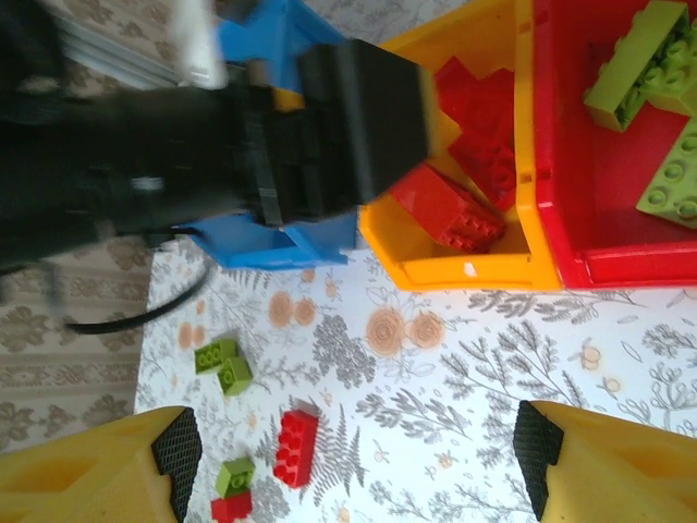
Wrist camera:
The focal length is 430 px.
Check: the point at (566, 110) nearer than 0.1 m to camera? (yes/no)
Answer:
no
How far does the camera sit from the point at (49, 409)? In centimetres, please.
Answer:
about 65.8 cm
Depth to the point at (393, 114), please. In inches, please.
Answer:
about 6.4 in
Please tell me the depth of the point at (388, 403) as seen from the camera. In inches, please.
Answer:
about 14.1 in
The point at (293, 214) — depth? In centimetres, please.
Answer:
about 15.6 cm
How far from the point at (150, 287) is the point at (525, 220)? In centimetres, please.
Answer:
about 64.6 cm
